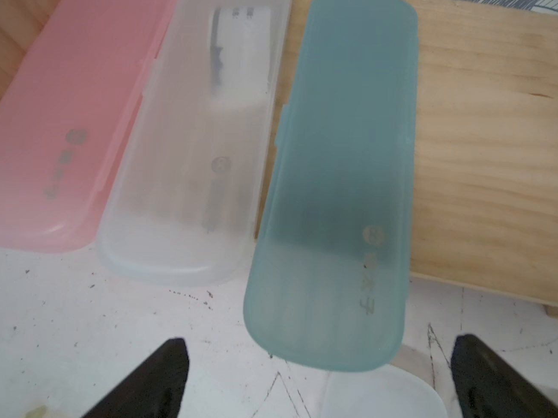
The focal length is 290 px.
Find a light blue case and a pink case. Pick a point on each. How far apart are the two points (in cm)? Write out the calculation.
Light blue case: pixel (327, 289), depth ≈ 13.1 cm
Pink case: pixel (28, 192), depth ≈ 14.4 cm
Offset in the image plane ≈ 15.5 cm
Depth offset = 14.4 - 13.1 = 1.3 cm
Distance = √(offset in the image plane² + depth offset²) = √(15.5² + 1.3²) = 15.6 cm
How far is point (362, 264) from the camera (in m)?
0.135
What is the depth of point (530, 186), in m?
0.172
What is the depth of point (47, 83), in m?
0.167
